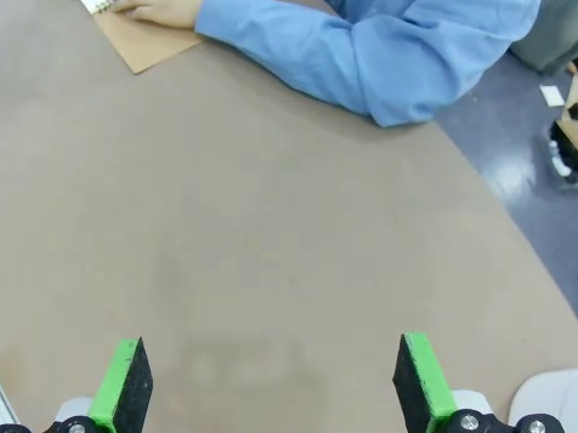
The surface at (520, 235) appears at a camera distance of 0.51 m.
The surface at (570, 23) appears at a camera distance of 1.57 m.
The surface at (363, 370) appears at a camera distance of 0.42 m.
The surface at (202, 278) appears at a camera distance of 0.43 m.
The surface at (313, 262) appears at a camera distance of 0.45 m.
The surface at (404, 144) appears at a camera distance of 0.52 m.
